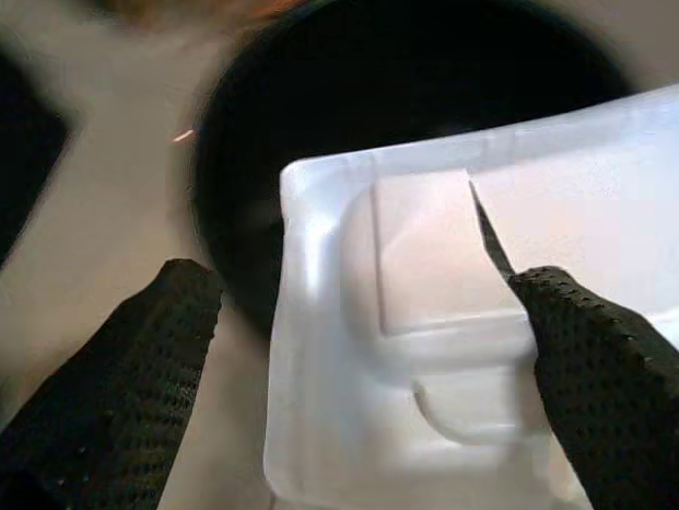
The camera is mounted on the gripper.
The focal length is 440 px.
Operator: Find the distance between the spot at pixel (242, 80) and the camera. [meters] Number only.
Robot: 0.251
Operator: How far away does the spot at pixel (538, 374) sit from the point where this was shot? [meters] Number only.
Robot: 0.086
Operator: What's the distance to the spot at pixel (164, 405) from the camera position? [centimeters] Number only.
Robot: 7.2
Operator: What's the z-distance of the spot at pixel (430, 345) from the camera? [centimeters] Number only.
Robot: 9.0
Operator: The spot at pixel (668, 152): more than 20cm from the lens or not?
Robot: Nope
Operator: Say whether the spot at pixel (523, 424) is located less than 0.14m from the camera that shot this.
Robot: Yep
